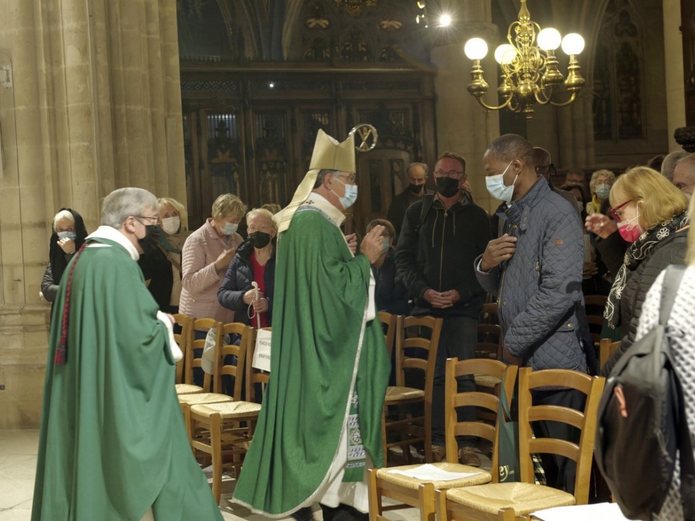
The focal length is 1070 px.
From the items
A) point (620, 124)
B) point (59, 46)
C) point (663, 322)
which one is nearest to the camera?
point (663, 322)

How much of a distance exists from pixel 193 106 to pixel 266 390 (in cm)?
981

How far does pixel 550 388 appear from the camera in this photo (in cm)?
444

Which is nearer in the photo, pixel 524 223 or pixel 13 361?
pixel 524 223

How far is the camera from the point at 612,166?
18207 millimetres

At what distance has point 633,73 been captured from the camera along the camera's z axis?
1893 centimetres

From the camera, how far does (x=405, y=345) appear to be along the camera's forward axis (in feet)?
19.8

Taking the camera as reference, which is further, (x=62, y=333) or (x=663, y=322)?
(x=62, y=333)

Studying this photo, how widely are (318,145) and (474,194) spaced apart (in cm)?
839

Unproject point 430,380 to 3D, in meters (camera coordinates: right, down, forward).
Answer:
(0.43, 0.62, 5.50)

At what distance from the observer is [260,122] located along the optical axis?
48.8 feet

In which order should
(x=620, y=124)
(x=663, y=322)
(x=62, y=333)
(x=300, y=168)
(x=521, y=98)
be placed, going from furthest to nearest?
1. (x=620, y=124)
2. (x=300, y=168)
3. (x=521, y=98)
4. (x=62, y=333)
5. (x=663, y=322)

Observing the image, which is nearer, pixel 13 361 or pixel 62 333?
pixel 62 333

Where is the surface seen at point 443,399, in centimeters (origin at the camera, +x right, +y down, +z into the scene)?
(58, 83, 640)

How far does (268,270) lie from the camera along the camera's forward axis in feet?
22.2

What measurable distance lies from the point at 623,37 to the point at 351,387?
50.6 feet

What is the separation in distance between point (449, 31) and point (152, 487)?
1030 centimetres

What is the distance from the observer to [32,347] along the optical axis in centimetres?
808

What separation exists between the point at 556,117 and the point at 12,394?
40.1 feet

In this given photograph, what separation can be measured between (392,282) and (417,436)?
1.29 metres

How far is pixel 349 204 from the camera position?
5.26 m

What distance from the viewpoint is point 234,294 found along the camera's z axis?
6.74m

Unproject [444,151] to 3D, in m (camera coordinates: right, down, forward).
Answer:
(1.32, -1.49, 14.55)
